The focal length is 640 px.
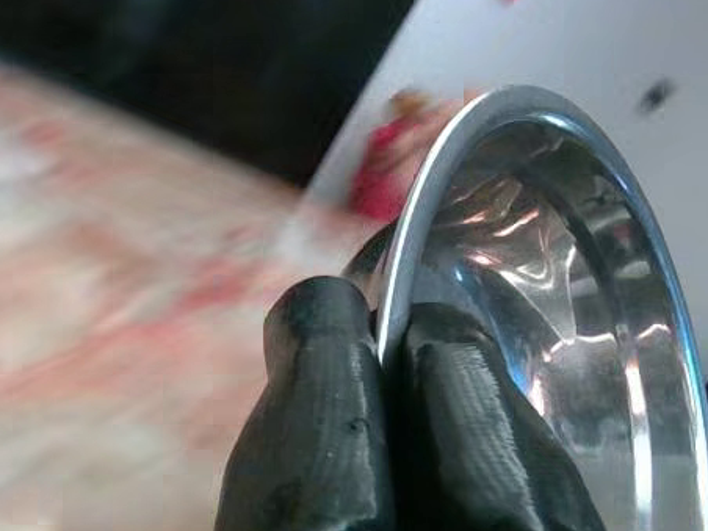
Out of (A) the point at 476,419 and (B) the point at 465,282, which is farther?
(B) the point at 465,282

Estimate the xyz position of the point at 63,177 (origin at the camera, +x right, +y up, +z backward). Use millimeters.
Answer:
(-255, 77, -533)

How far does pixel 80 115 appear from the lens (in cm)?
72.1

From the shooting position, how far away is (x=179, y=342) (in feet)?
1.34

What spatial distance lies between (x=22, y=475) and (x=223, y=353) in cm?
17.8

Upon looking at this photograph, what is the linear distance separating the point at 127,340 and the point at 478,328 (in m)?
0.34

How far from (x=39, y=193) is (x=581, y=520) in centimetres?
50.9

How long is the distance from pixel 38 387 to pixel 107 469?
58mm

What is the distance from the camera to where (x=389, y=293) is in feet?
0.30

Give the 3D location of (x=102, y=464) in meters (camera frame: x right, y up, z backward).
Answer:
(-0.117, -0.092, -0.286)

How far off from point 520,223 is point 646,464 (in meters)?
0.08

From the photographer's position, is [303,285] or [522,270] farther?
[522,270]

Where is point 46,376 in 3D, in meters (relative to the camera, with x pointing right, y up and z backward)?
(-0.159, -0.057, -0.315)

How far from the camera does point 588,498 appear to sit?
65mm

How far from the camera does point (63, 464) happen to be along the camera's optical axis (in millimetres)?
274

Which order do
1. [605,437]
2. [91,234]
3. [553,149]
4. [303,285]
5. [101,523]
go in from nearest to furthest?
[303,285], [553,149], [605,437], [101,523], [91,234]

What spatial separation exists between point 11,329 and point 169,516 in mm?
138

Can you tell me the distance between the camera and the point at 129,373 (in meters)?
0.35

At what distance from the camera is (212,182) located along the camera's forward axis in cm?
75.1

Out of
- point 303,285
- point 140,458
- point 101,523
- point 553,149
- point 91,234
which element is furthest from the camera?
point 91,234

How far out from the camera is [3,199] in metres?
0.45

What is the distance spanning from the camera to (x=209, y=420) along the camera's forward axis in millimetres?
356

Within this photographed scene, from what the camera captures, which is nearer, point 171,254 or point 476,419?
point 476,419
